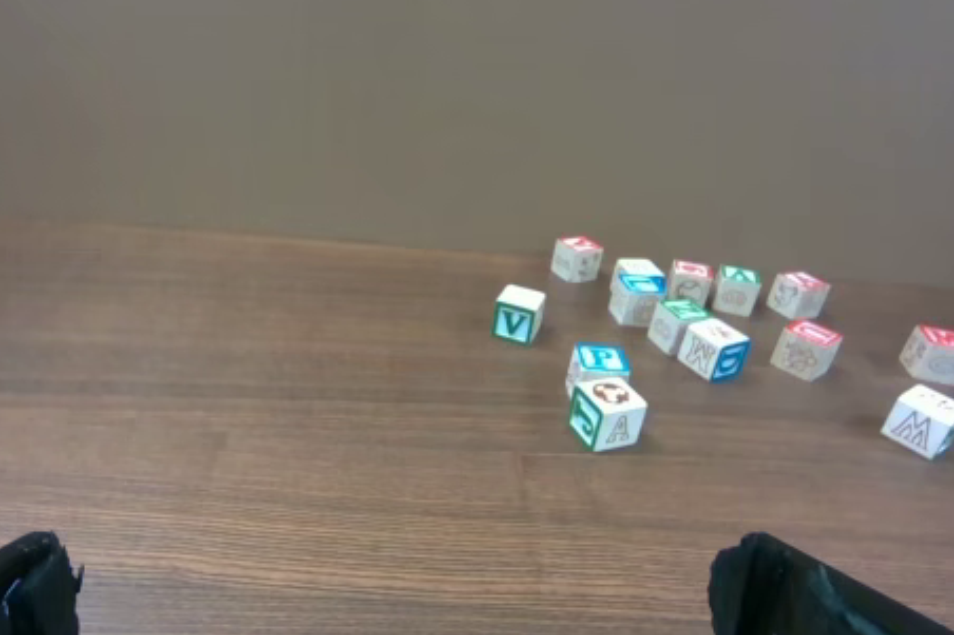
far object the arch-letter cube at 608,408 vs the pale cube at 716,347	pale cube
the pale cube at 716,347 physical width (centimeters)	4.4
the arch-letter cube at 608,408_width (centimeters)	4.2
